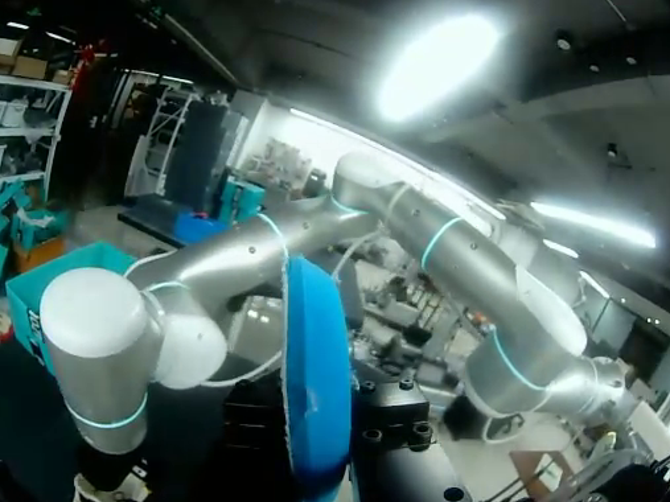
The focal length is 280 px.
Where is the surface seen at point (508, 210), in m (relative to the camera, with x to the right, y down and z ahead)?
(3.848, -0.910, 5.310)

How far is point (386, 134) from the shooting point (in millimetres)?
5318

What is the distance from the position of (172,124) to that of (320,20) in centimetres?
294.2

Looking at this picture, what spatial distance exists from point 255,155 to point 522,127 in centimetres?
492.3

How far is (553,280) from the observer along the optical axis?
16.766 feet

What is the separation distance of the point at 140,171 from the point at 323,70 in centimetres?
359.3

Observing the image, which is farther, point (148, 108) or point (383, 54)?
point (148, 108)

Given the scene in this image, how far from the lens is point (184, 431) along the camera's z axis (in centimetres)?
43.3

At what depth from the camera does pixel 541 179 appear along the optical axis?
3905mm

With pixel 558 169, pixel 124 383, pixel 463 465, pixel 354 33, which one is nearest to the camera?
pixel 124 383

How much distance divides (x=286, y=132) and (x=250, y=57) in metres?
1.836

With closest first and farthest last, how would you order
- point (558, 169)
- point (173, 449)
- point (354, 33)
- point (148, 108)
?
point (173, 449) < point (354, 33) < point (558, 169) < point (148, 108)

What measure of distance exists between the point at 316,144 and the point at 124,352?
18.954 ft

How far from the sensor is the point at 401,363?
88.16 inches

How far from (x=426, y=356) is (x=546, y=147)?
3.330 m

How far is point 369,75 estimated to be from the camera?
367.3cm

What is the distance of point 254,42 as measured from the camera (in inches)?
153.79

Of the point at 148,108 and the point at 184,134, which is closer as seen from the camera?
the point at 184,134

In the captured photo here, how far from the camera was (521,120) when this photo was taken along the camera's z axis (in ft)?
8.308

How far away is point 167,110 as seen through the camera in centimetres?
374.3

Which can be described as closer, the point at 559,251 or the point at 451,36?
the point at 451,36

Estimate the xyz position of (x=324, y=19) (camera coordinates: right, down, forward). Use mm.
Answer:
(-97, -2783, 2487)

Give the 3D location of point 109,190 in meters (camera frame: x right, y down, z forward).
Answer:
(-3.952, -1.092, 3.635)
